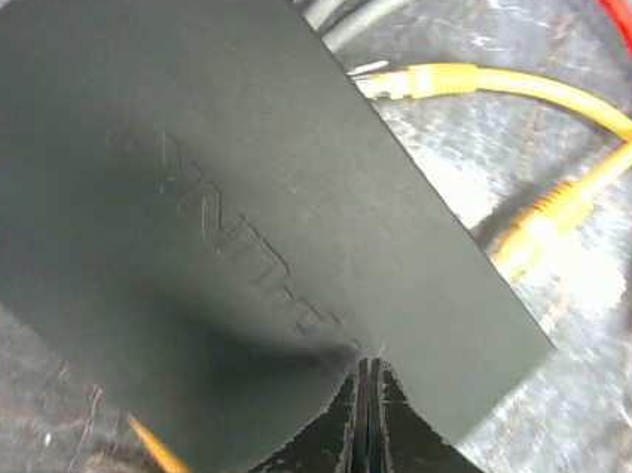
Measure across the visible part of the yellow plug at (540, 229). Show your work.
Actual size ≈ 1.2 cm
Edges: (525, 213), (552, 242)
Apparent size = √((552 − 525)² + (242 − 213)²) = 40 px
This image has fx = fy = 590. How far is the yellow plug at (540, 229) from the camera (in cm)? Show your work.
Depth = focal length × actual size / apparent size = 590 × 1.2 / 40 = 17.7 cm
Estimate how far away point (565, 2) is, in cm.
18.7
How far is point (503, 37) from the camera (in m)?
0.186
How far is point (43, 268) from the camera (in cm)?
13.7
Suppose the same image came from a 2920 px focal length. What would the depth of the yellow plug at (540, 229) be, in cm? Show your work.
Depth = focal length × actual size / apparent size = 2920 × 1.2 / 40 = 87.6 cm
